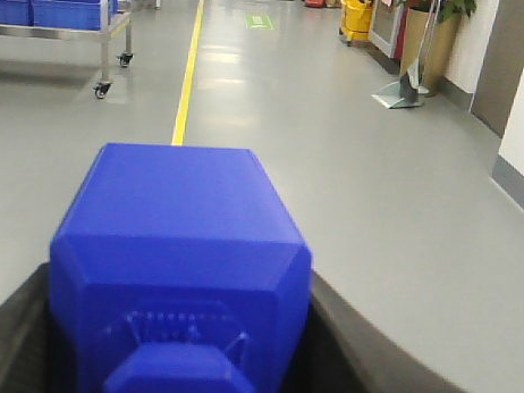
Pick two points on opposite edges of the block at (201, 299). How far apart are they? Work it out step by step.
Real span ≈ 4.5 cm
Endpoints: (49, 299), (310, 299)
Span in pixels = 310 - 49 = 261 px
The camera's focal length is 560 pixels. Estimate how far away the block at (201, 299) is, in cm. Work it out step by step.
Depth = focal length * real span / span in pixels = 560 * 4.5 / 261 = 9.7 cm
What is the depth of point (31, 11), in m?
3.316
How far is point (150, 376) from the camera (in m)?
0.081
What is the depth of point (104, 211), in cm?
10.5
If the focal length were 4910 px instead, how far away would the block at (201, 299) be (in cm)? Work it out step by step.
Depth = focal length * real span / span in pixels = 4910 * 4.5 / 261 = 84.7 cm
